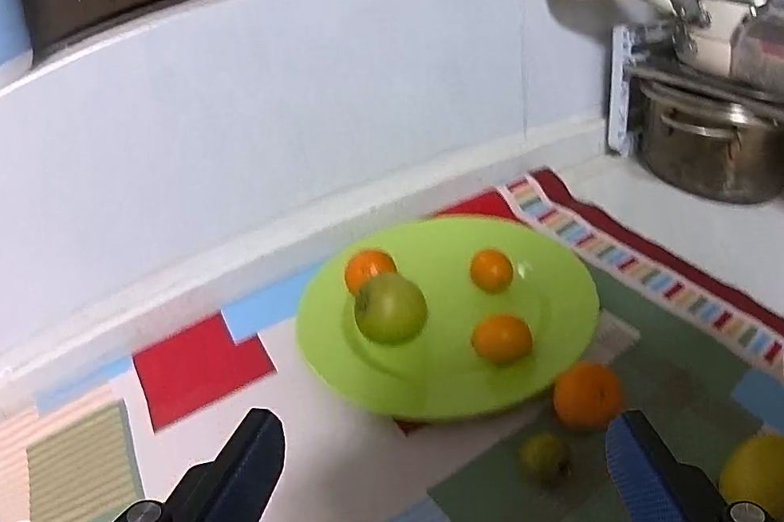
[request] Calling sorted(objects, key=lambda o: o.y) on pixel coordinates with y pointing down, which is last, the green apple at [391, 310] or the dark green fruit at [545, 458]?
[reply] The dark green fruit
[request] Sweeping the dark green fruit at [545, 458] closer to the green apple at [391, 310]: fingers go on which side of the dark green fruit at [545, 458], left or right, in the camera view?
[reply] Right
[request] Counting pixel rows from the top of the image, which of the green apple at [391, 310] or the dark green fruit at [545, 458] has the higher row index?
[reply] The dark green fruit
